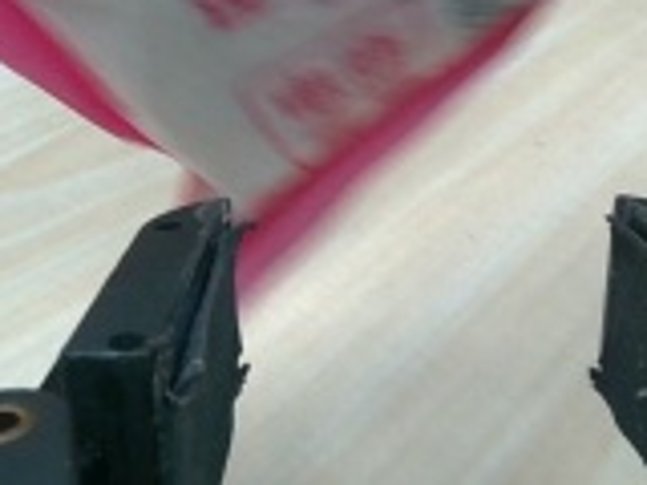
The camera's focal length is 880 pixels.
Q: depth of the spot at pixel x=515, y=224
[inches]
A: about 9.3 inches
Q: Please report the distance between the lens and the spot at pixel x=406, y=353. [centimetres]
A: about 19.7 centimetres
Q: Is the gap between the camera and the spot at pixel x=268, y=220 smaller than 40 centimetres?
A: yes
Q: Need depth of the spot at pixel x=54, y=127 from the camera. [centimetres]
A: about 25.3 centimetres
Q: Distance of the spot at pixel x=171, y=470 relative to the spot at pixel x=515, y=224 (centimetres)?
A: about 17.7 centimetres
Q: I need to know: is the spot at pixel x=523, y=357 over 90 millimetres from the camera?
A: yes
